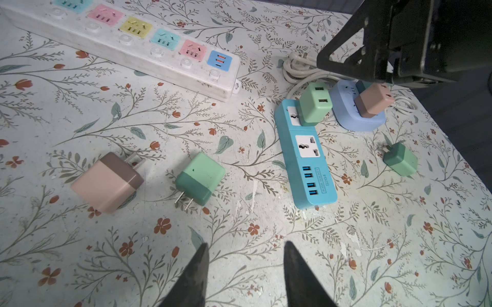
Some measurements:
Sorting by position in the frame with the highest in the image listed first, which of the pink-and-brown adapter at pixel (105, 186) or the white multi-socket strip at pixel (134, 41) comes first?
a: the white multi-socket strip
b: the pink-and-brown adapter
a: the white multi-socket strip
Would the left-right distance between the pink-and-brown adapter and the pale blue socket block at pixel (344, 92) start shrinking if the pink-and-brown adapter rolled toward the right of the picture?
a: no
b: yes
b: yes
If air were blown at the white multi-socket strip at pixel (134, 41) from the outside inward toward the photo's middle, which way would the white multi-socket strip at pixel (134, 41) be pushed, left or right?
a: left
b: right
b: right
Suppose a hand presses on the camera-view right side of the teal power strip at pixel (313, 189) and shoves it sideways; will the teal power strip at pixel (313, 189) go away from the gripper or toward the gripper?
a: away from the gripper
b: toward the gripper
b: toward the gripper
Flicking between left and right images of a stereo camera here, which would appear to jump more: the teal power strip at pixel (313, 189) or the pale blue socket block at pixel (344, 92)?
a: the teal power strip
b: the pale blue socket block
a: the teal power strip
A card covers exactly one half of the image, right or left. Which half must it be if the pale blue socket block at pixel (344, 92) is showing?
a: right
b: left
b: left
